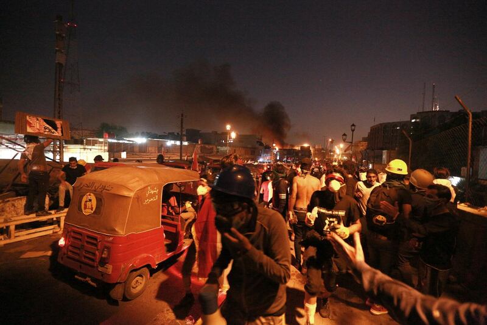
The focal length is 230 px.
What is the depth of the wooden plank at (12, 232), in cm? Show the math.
Opposite edges: (11, 224), (11, 238)
Actual span ≈ 35.1 cm
Apparent span = 238 - 224 = 14 px
Distance from the camera = focal length · actual span / apparent span = 230 · 35.1 / 14 = 576.6 cm
